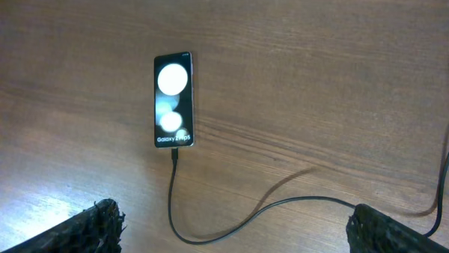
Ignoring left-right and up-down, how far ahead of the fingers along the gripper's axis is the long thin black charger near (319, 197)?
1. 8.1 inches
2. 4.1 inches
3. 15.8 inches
1.

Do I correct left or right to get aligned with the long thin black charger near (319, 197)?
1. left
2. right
2.

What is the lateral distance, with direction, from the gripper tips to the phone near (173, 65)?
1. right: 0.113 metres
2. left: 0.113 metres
2.

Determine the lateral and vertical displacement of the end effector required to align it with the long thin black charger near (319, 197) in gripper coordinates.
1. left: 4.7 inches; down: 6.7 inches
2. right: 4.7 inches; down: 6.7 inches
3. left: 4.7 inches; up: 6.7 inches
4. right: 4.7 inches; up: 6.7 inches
2.

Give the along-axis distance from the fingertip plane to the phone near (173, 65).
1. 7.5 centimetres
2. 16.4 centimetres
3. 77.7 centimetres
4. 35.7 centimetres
4.

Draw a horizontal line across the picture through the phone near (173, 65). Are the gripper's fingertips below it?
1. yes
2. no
1.

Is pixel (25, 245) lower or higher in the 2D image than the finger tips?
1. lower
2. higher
1.

